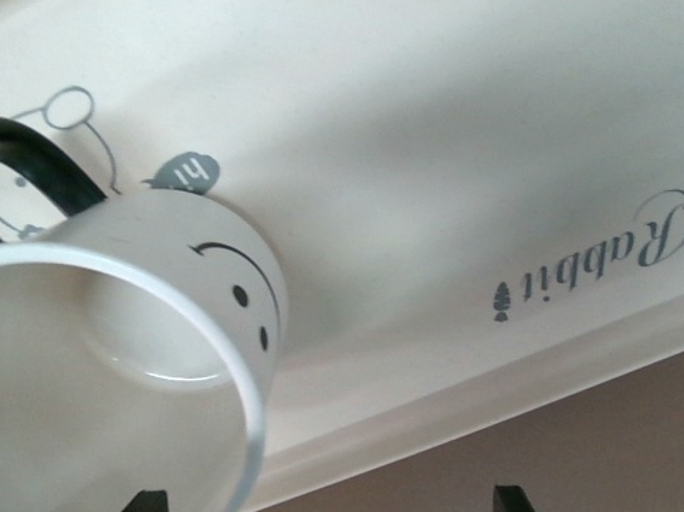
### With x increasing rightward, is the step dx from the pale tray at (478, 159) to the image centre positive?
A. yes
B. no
B. no

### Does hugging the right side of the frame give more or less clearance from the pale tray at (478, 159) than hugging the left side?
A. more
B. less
B. less

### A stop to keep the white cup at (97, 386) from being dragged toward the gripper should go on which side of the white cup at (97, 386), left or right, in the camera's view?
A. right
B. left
A. right

